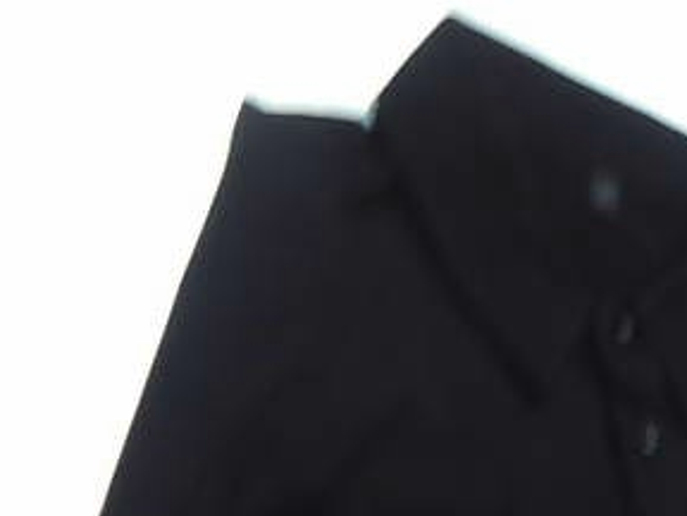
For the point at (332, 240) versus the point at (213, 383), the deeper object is the point at (332, 240).
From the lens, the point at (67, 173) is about 0.300 m away.
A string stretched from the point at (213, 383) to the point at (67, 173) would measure 0.069 m.
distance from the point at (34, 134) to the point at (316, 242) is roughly 0.083 m
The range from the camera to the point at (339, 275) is 0.327 m.
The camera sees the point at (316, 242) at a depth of 0.328 m.
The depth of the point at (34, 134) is 0.300 m.
